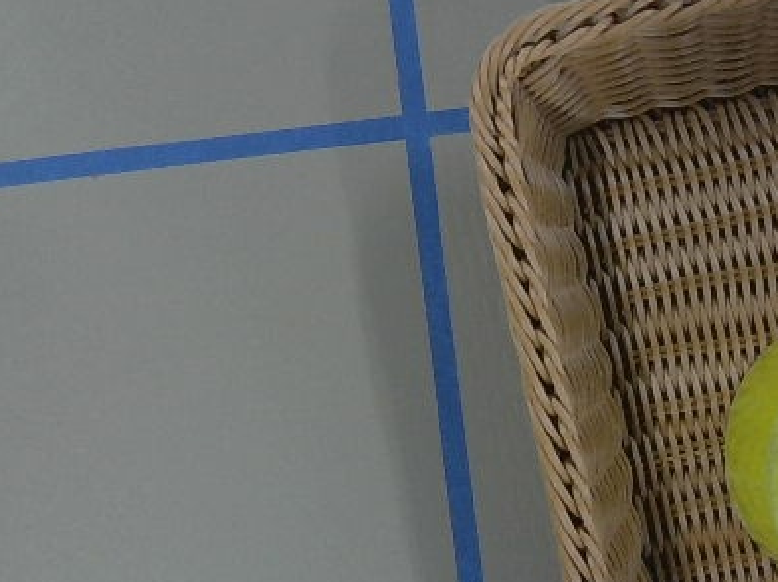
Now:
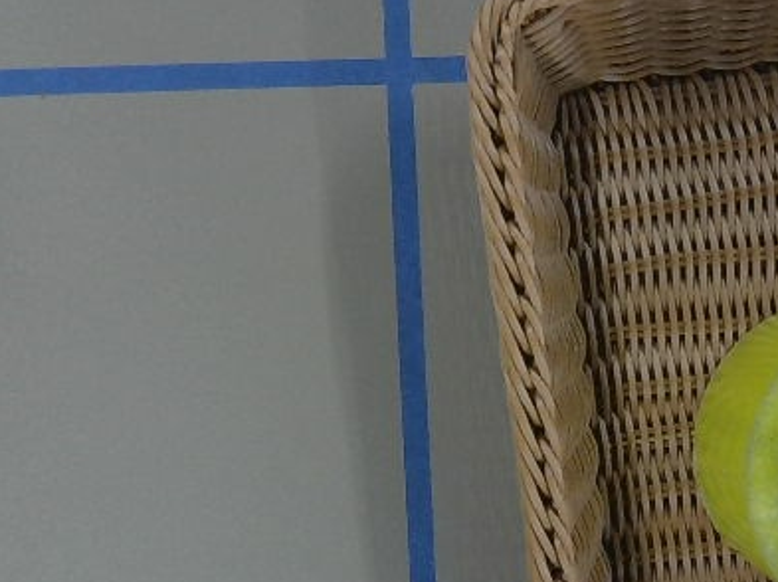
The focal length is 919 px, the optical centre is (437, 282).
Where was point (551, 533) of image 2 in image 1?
[584, 552]
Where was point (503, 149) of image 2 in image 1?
[509, 193]
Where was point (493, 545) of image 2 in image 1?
[539, 567]
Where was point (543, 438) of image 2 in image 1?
[569, 461]
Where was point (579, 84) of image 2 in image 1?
[584, 123]
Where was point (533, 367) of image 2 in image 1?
[554, 395]
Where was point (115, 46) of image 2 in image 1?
[156, 126]
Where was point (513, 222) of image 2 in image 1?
[525, 261]
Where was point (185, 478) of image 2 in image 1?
[244, 519]
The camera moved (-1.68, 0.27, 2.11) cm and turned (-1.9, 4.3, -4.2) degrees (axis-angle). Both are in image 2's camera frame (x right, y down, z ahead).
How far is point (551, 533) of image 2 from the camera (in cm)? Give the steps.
Match in image 1: (584, 552)
Lens distortion: small
With the camera's turn undone = (584, 552) rotated by (1.9, -4.3, 4.2) degrees = (494, 524)
Disparity in x = 494 - 551 = -57 px
Pixels from centre = 494 - 437 = 57 px
Depth = (focal length * move right - pixels from centre * move ahead) / disparity = (919 * (-1.68) - 57 * 2.11) / (-57) = (-1543.92 - 120.27) / (-57) = -1664.19 / (-57) = 29.2 cm
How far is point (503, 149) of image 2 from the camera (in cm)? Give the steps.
Match in image 1: (509, 193)
Lens distortion: small
With the camera's turn undone = (509, 193) rotated by (1.9, -4.3, 4.2) degrees = (448, 165)
Disparity in x = 448 - 503 = -55 px
Pixels from centre = 448 - 437 = 11 px
Depth = (focal length * move right - pixels from centre * move ahead) / disparity = (919 * (-1.68) - 11 * 2.11) / (-55) = (-1543.92 - 23.21) / (-55) = -1567.13 / (-55) = 28.5 cm
